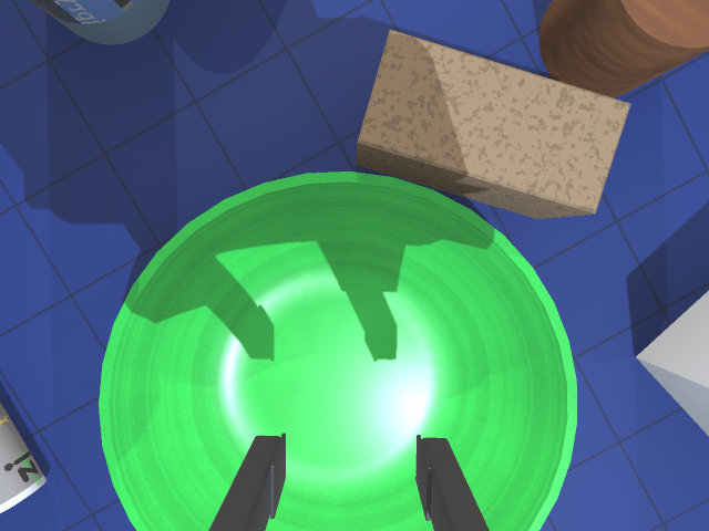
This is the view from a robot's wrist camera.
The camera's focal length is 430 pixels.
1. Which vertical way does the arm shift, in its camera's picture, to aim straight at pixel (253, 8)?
up
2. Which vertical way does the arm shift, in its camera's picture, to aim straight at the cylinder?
up
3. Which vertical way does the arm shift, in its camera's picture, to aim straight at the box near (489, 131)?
up
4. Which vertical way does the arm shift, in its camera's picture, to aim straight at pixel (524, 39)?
up
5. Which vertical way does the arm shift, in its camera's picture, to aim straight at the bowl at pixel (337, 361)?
up
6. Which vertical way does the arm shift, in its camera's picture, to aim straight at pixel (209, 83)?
up
